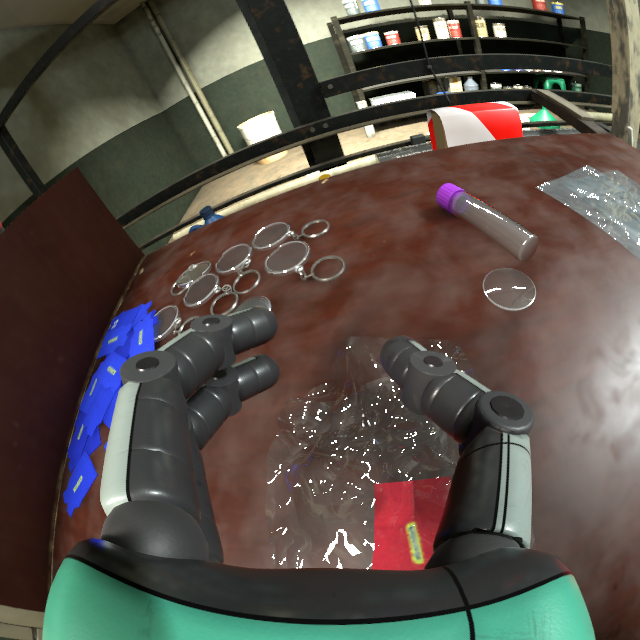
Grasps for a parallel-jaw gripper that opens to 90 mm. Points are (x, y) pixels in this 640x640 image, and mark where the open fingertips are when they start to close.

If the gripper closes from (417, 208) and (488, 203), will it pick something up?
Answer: Yes

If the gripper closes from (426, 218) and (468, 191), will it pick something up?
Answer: Yes

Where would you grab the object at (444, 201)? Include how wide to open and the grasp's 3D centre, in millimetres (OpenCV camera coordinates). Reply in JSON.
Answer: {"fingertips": [[426, 206], [479, 205]], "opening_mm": 52, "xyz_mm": [126, -108, 246]}

